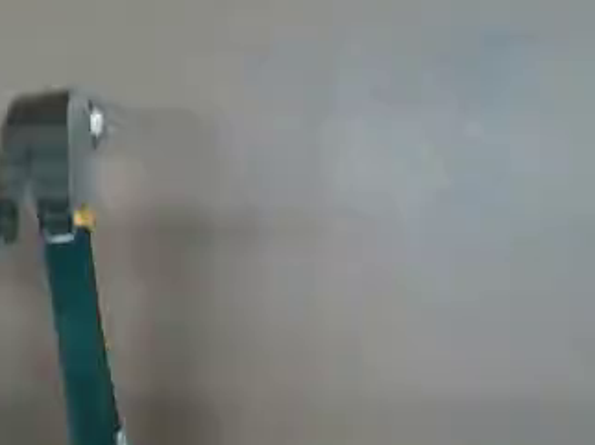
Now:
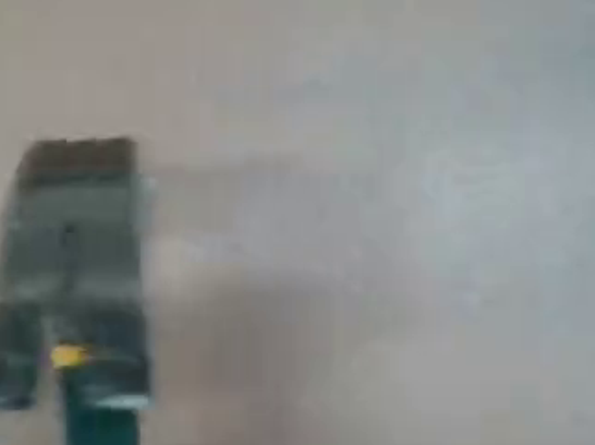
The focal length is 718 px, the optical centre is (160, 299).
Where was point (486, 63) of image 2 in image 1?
[400, 50]
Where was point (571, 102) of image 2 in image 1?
[450, 84]
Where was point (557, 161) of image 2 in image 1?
[434, 122]
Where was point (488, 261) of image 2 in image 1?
[380, 183]
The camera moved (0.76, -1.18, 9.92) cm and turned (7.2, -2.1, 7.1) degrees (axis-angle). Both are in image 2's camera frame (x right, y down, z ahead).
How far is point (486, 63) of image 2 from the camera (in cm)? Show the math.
In image 1: (400, 50)
Lens distortion: small
With the camera's turn undone = (400, 50) rotated by (-7.2, 2.1, -7.1) degrees = (394, 117)
Shift in x = 394 - 486 = -92 px
Pixels from centre = 394 - 160 = 234 px
Depth = (focal length * move right - pixels from centre * move ahead) / shift = (718 * 0.76 - 234 * 9.92) / (-92) = (545.68 - 2321.28) / (-92) = -1775.6 / (-92) = 19.3 cm
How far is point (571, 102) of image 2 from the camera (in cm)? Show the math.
In image 1: (450, 84)
Lens distortion: small
With the camera's turn undone = (450, 84) rotated by (-7.2, 2.1, -7.1) degrees = (448, 142)
Shift in x = 448 - 571 = -123 px
Pixels from centre = 448 - 160 = 288 px
Depth = (focal length * move right - pixels from centre * move ahead) / shift = (718 * 0.76 - 288 * 9.92) / (-123) = (545.68 - 2856.96) / (-123) = -2311.28 / (-123) = 18.8 cm
